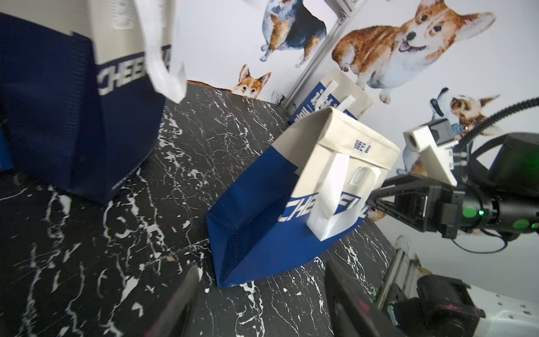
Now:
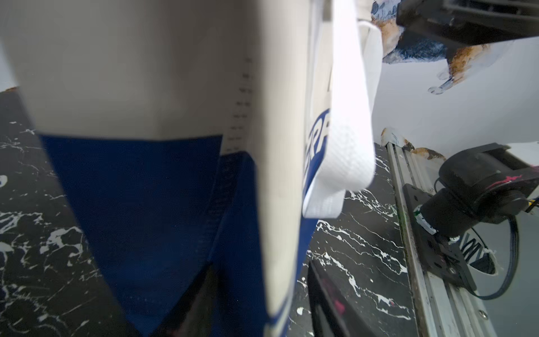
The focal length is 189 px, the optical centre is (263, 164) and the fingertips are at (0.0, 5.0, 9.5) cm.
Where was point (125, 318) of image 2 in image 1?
[205, 218]
